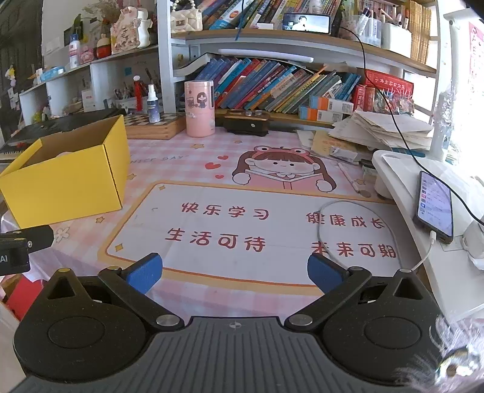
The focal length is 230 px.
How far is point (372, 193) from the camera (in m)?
0.393
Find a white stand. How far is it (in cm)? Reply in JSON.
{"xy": [403, 189], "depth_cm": 29.6}
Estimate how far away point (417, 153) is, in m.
0.403
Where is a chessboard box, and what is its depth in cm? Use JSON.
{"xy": [154, 127], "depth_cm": 61.0}
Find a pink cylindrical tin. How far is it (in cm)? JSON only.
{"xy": [200, 109], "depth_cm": 58.7}
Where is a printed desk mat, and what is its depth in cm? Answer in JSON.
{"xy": [242, 230], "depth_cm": 31.6}
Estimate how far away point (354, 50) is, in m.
0.538
